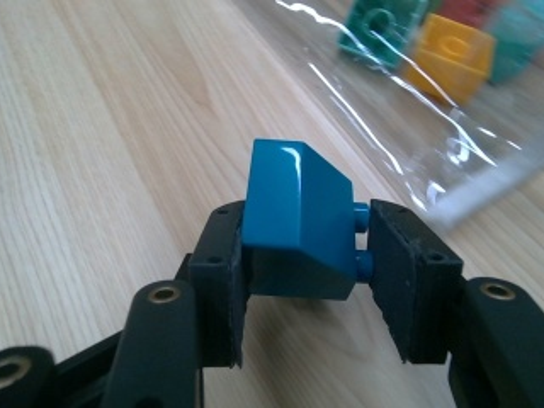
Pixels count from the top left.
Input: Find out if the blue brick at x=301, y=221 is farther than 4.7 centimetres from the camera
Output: yes
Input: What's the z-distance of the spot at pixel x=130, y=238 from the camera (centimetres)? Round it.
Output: It's 13 centimetres away.
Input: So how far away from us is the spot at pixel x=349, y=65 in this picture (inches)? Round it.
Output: About 7 inches from the camera.
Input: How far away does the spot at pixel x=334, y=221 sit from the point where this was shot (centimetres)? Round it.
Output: Its depth is about 9 centimetres.
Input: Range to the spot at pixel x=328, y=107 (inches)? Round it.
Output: Roughly 7 inches.
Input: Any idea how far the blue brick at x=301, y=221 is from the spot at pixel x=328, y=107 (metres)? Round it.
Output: That's roughly 0.10 metres.
